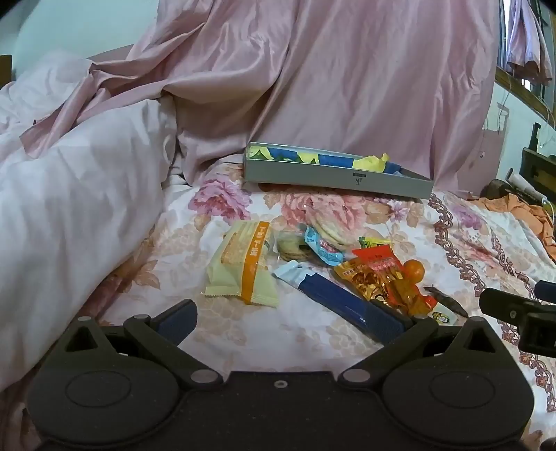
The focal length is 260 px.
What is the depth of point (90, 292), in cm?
18.5
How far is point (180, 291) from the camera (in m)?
0.27
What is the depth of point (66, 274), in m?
0.16
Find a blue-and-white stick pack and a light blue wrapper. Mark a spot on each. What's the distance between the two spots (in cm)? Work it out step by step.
Blue-and-white stick pack: pixel (334, 298), depth ~ 28.6 cm
Light blue wrapper: pixel (321, 246), depth ~ 34.3 cm
Gap across the image ~ 5.8 cm
Depth gap = 34.3 - 28.6 = 5.7 cm
Total distance = sqrt(gap across the image**2 + depth gap**2) = sqrt(5.8**2 + 5.7**2) = 8.1 cm
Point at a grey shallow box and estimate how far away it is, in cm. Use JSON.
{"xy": [334, 179], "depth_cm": 39.0}
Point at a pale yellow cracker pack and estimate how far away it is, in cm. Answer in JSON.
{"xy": [243, 267], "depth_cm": 26.1}
